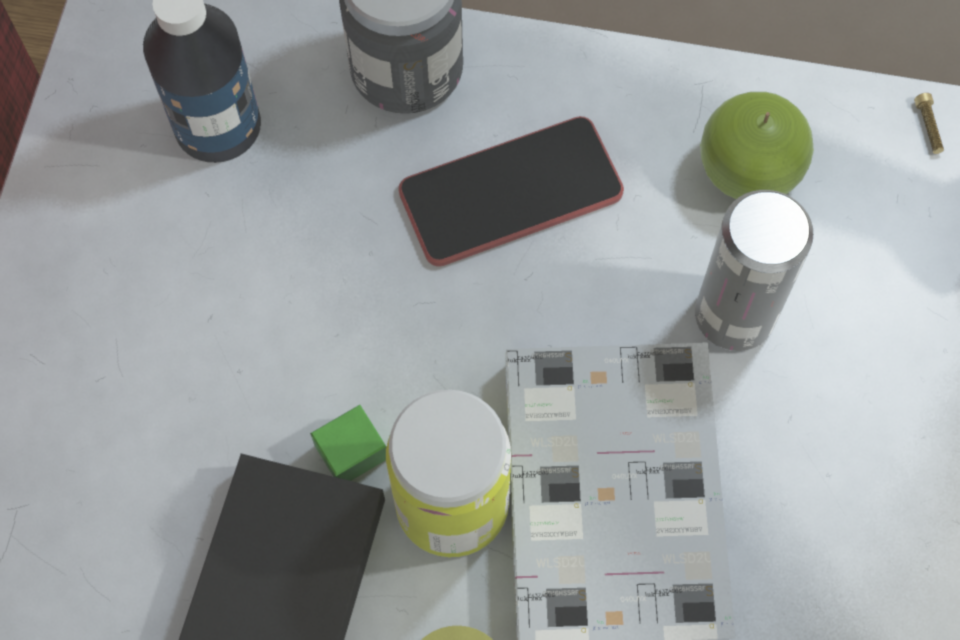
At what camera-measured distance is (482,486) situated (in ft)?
2.760

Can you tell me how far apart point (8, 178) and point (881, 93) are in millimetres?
606

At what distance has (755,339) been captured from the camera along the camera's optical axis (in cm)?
98.3

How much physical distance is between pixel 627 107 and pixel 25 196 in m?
0.418

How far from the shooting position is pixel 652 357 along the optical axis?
0.969 meters

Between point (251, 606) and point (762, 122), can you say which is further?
point (762, 122)

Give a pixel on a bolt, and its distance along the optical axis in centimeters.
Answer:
[929,120], 105.7 centimeters

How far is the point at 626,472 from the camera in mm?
941

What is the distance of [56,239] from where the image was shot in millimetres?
1036

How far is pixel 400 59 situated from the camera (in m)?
0.999

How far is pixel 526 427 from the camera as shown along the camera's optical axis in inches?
37.48

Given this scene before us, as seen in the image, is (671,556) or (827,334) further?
(827,334)

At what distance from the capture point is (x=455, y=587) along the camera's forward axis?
3.102ft

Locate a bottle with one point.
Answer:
(202, 79)

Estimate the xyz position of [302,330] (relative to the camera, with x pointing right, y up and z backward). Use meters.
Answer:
(-0.116, -0.007, -1.010)

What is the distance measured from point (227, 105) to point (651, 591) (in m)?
0.409

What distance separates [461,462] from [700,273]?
261mm

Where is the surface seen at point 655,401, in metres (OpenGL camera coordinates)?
(0.109, -0.051, -0.958)
